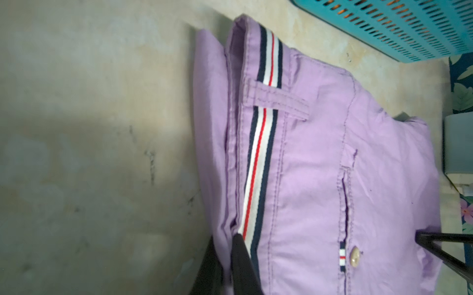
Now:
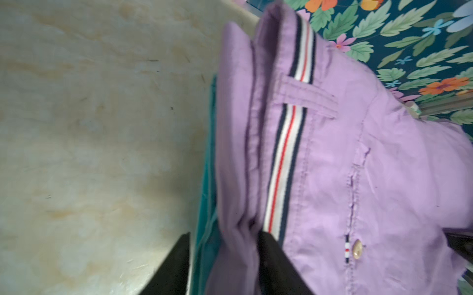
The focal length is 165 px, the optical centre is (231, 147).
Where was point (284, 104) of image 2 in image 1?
moved
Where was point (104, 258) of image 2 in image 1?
out of view
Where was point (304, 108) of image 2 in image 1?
moved
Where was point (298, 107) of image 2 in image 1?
moved
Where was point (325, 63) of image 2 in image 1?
moved
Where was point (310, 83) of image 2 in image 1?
moved
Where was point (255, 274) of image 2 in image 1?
moved
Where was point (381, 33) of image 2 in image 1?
out of view
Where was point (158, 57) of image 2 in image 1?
out of view
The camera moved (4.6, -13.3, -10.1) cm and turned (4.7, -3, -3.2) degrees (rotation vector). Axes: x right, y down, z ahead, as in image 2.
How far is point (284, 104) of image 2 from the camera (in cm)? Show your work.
Match in image 1: it moved, so can't triangulate
Depth by eye ~ 8.8 cm
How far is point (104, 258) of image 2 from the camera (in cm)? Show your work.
Match in image 1: out of view, so can't triangulate
Depth by eye ~ 16.8 cm
